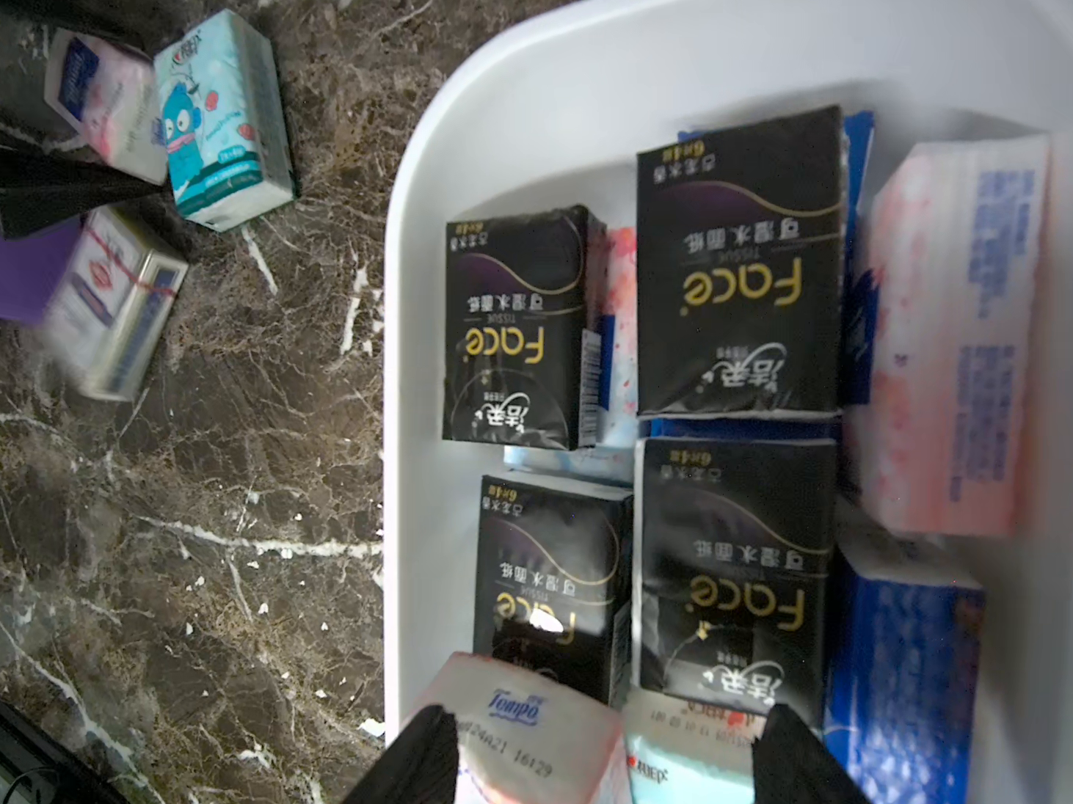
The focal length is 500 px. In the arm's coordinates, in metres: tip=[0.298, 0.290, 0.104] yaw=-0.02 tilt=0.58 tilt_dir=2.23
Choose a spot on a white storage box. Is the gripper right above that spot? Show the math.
White storage box: pixel (632, 67)
Spot straight below the gripper: (653, 649)
Gap right in the picture ≈ -0.007 m
Gap up in the picture ≈ 0.139 m
Picture right, in the arm's axes = (cos(yaw), sin(yaw)) = (cos(-0.02), sin(-0.02)) = (1.000, -0.020)
Picture up, in the arm's axes = (-sin(yaw), cos(yaw)) = (0.020, 1.000)
Move = gap right × picture right + gap up × picture up = -0.007 × (1.000, -0.020) + 0.139 × (0.020, 1.000) = (-0.004, 0.139) m
New position = tip + move = (0.298, 0.290) + (-0.004, 0.139) = (0.294, 0.429) m
Length of the move = √((-0.004)² + 0.139²) = 0.139 m
Lined up (within 0.02 m)? 0.139 ≥ 0.02, so no
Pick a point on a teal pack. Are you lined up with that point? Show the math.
Teal pack: pixel (221, 107)
Spot straight below the gripper: (653, 649)
Gap right in the picture ≈ -0.209 m
Gap up in the picture ≈ 0.186 m
Picture right, in the arm's axes = (cos(yaw), sin(yaw)) = (cos(-0.02), sin(-0.02)) = (1.000, -0.020)
Picture up, in the arm's axes = (-sin(yaw), cos(yaw)) = (0.020, 1.000)
Move = gap right × picture right + gap up × picture up = -0.209 × (1.000, -0.020) + 0.186 × (0.020, 1.000) = (-0.205, 0.190) m
New position = tip + move = (0.298, 0.290) + (-0.205, 0.190) = (0.093, 0.480) m
Length of the move = √((-0.205)² + 0.190²) = 0.280 m
Lined up (within 0.02 m)? 0.280 ≥ 0.02, so no
